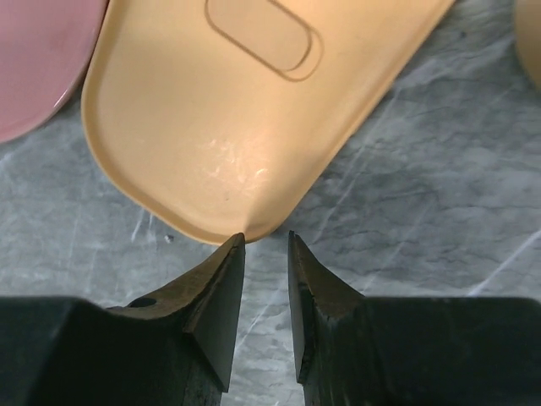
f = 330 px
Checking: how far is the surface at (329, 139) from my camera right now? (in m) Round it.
0.13 m
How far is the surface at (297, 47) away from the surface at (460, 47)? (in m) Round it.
0.06 m
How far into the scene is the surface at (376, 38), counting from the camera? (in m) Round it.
0.11 m
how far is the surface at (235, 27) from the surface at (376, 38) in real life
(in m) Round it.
0.05 m
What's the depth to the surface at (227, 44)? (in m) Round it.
0.12 m
